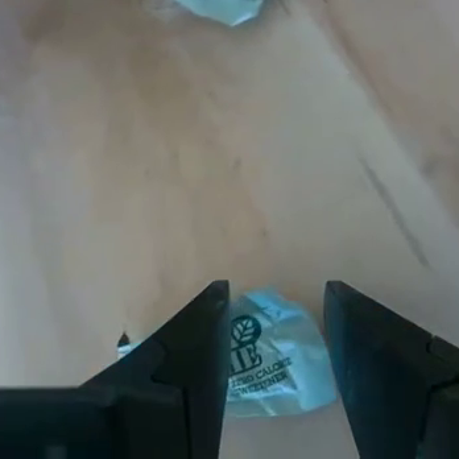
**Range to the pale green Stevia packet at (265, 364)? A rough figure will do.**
about 4 in

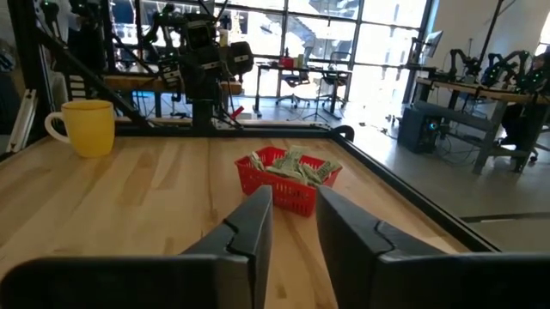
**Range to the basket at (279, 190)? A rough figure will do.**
about 17 in

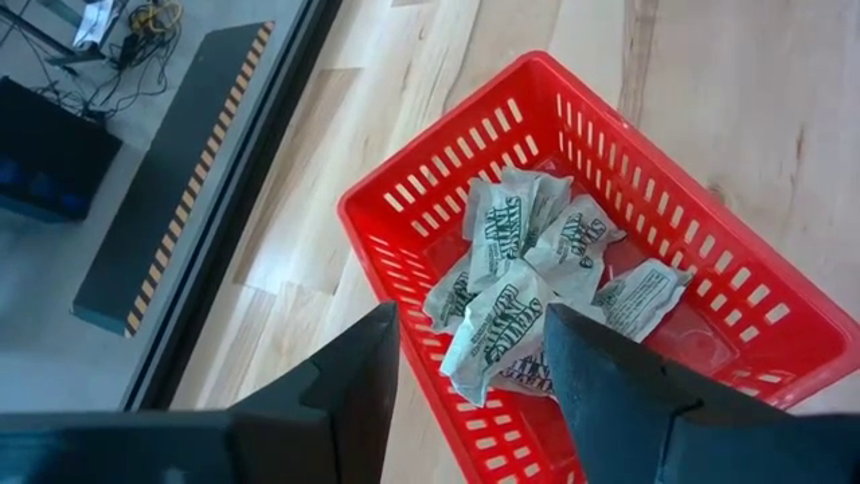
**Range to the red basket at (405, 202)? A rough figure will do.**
about 8 in

